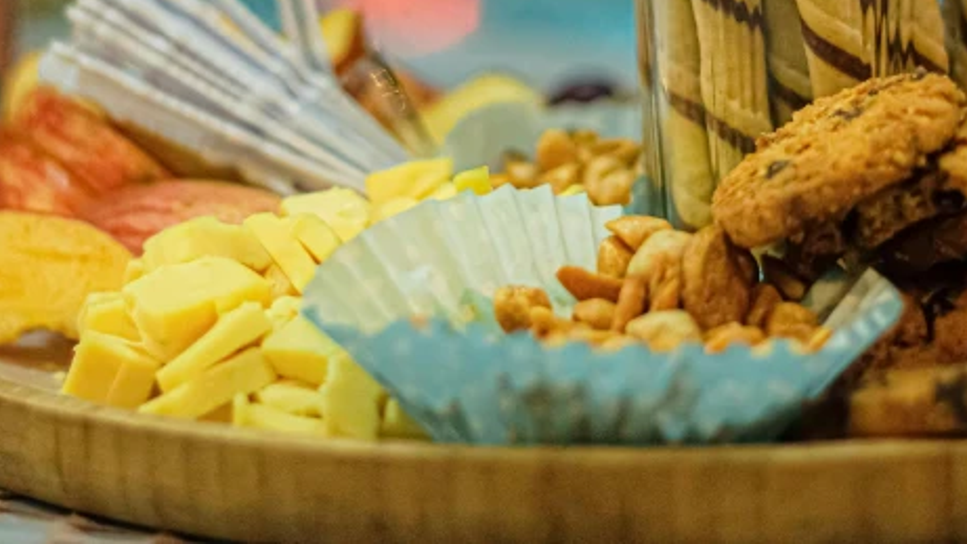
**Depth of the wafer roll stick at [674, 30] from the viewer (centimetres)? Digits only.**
57.9

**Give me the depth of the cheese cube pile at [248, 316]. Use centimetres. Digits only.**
51.3

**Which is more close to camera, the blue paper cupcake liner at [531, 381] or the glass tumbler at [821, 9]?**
blue paper cupcake liner

